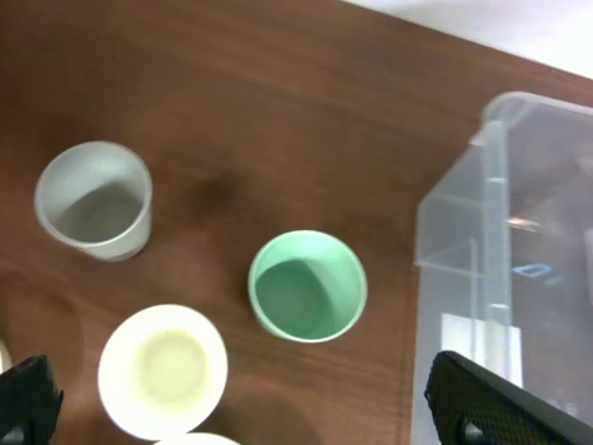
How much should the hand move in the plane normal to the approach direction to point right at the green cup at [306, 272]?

You'd move 2.0 inches right and 4.5 inches down.

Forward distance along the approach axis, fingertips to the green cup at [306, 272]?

Close to 8.9 inches.

